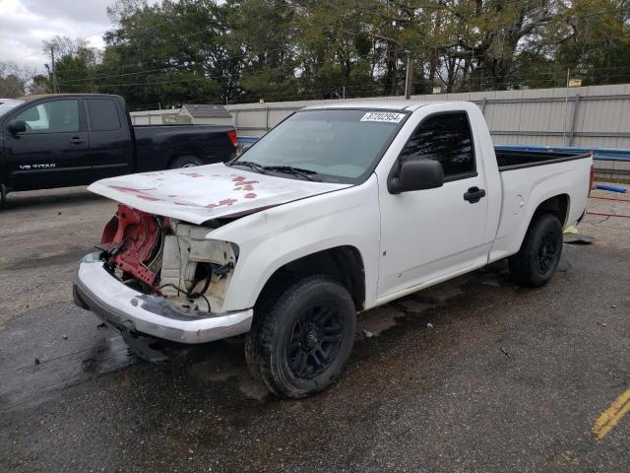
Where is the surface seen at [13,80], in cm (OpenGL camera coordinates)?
(-3890, 2012, -6506)

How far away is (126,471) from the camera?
2.46 metres

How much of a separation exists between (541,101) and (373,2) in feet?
42.3

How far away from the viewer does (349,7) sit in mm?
25781

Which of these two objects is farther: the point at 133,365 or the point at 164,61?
the point at 164,61

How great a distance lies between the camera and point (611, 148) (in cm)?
1375

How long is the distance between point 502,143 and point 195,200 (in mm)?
15505

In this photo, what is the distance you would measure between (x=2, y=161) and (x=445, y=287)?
7012 millimetres

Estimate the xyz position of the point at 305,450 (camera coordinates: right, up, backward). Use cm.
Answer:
(-5, -111, -262)

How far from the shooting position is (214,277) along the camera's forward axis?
2746mm

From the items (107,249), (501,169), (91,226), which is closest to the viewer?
(107,249)

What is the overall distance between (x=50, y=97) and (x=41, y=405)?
272 inches

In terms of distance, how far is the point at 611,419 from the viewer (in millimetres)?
2895

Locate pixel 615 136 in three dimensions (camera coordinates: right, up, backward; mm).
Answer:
(8256, 2743, -13852)

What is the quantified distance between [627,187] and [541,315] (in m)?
9.65

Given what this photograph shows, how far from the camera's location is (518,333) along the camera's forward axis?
4.01 metres

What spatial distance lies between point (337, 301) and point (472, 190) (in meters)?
1.55

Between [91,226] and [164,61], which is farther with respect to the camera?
[164,61]

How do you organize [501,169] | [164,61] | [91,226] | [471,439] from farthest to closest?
[164,61]
[91,226]
[501,169]
[471,439]

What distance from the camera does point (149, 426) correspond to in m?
2.82

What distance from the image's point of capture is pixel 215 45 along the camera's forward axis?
1876 inches

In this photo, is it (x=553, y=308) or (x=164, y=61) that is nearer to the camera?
(x=553, y=308)

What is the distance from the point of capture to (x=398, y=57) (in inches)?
1140
